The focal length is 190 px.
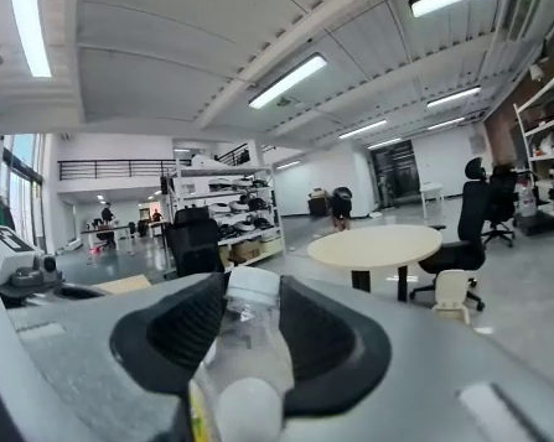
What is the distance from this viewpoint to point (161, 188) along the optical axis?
251.5 centimetres

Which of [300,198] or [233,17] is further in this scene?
[300,198]

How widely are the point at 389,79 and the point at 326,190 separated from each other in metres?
3.33

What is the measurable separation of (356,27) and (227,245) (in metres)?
3.29

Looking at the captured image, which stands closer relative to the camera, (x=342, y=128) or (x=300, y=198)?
(x=342, y=128)

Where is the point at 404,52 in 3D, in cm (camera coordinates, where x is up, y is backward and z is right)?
(212.2, -166.9, 182.1)

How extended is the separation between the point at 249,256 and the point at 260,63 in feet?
8.96

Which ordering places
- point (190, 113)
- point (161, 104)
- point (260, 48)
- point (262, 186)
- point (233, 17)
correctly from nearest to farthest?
1. point (233, 17)
2. point (260, 48)
3. point (161, 104)
4. point (190, 113)
5. point (262, 186)

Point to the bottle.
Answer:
(239, 369)

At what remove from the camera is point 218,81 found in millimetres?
1840

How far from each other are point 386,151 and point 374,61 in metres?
3.59

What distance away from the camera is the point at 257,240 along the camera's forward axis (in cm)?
323.0

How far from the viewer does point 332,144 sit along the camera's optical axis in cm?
472.9

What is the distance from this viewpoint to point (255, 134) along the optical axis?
3721 mm

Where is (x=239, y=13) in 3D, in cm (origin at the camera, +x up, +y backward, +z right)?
(168.7, -94.4, -25.0)

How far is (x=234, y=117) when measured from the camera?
292.3 cm

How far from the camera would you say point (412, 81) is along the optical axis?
2384mm

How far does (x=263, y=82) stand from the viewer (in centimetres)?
206.1
